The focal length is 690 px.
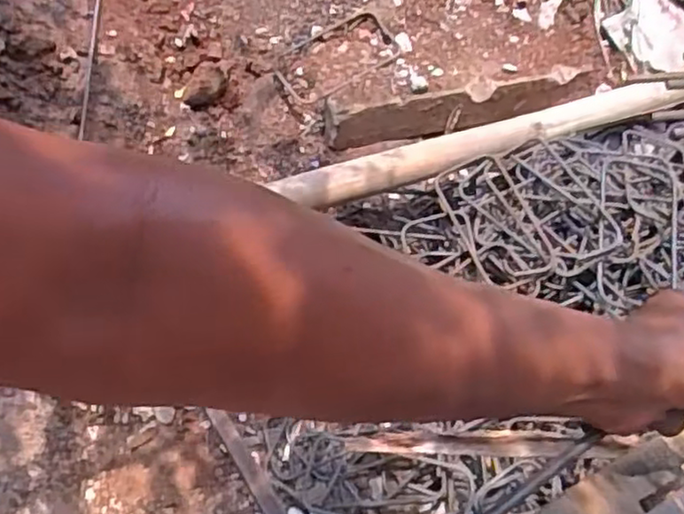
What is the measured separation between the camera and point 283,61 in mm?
1328

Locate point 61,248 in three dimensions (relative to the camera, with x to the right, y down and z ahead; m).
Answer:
(-0.077, -0.002, 0.188)

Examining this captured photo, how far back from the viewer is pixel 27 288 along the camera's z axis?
18.2 centimetres

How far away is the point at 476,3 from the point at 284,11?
0.485 meters

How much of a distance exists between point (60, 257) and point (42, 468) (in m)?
1.043

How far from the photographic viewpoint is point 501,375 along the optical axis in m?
0.311

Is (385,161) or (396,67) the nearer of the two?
(385,161)

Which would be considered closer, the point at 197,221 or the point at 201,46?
the point at 197,221

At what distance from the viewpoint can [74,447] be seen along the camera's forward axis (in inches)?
43.89

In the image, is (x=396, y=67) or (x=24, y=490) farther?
(x=396, y=67)

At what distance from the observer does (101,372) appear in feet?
0.723

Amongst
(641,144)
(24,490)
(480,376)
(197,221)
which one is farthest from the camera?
(641,144)

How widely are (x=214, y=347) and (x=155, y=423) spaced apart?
3.188 ft

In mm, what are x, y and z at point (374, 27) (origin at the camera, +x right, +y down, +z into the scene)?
(65, -460, 1385)

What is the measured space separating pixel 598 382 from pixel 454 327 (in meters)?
0.106

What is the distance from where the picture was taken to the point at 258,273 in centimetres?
22.9

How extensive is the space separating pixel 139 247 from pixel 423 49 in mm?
1294

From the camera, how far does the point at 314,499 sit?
1099 mm

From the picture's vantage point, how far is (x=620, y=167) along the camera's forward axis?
4.101 ft

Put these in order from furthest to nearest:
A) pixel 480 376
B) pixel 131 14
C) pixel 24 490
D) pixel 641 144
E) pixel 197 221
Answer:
pixel 641 144 > pixel 131 14 > pixel 24 490 > pixel 480 376 > pixel 197 221

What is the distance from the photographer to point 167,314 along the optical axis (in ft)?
0.725

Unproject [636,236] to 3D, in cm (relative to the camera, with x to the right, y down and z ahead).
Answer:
(50.8, -3.6, 118.8)

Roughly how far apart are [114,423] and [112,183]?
1024 mm
